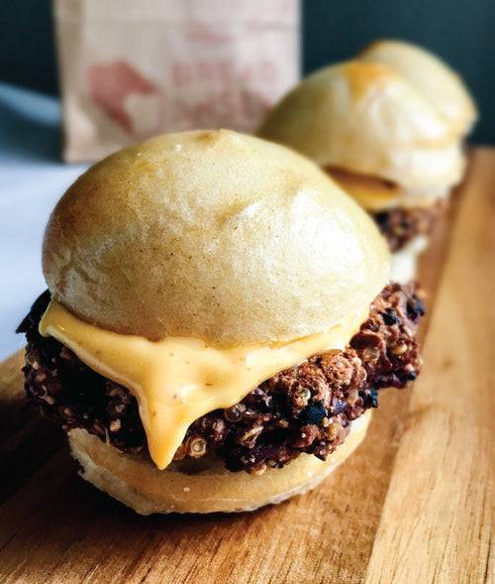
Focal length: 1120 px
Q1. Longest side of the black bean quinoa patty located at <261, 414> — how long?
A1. 8.2 cm.

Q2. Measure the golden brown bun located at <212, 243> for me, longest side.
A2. 7.5 cm.

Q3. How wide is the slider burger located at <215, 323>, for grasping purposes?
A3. 8.4 cm.

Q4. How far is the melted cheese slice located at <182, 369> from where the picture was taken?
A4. 23.4 cm.

